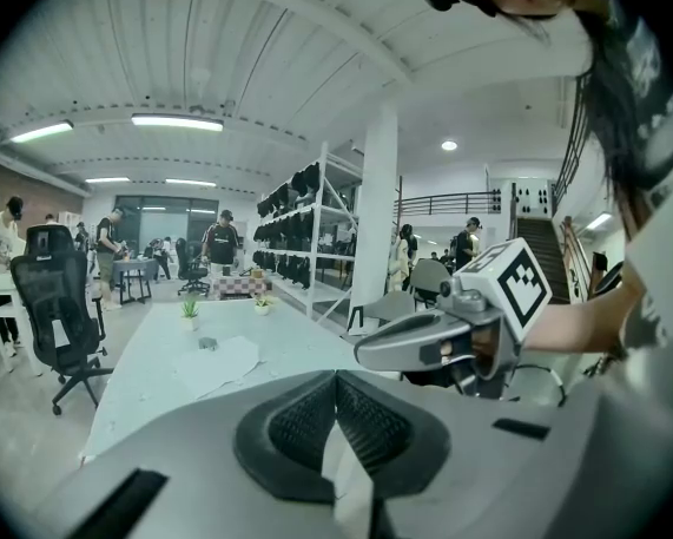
1. For this image, is pixel (310, 313) less than 0.8 metres away from the camera?
no
2. For this image, determine the depth of the paper @ (215, 360). (in metres)
0.4 metres
3. Work out how far pixel (255, 348) is from the camera's viewpoint. (in metres)
0.4 metres
4. At what distance from the camera does pixel (384, 333) appear? (in metres)
0.2 metres
5. Estimate the camera's range to pixel (389, 163). (in metres)
1.6 metres
6. Give me the range from the camera to pixel (191, 282). (in metres)
3.3 metres
7. How far is pixel (384, 333) located from the paper @ (215, 360)? (in metres)
0.4 metres
8. Distance from pixel (191, 282) to pixel (310, 313)? (in metres)
3.5 metres
